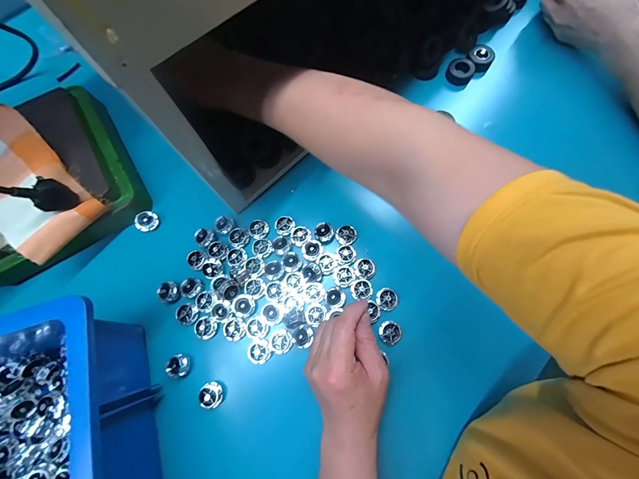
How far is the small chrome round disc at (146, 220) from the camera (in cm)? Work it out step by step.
Edges: (134, 221), (160, 221)
Actual size ~ 3.3 cm
Size in the image = 160 - 134 = 26 px
Focal length ~ 280 px
Depth = focal length * actual size / size in the image = 280 * 3.3 / 26 = 35.5 cm
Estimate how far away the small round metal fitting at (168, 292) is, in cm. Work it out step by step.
Edges: (156, 294), (180, 294)
Actual size ~ 2.9 cm
Size in the image = 180 - 156 = 24 px
Depth = focal length * actual size / size in the image = 280 * 2.9 / 24 = 33.8 cm
